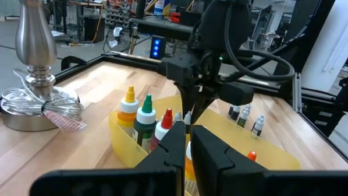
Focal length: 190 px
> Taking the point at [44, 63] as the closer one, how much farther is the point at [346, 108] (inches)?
15.5 inches
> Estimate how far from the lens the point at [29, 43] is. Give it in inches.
12.3 inches
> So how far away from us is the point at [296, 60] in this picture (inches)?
28.5 inches
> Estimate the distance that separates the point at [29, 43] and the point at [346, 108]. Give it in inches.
39.9 inches
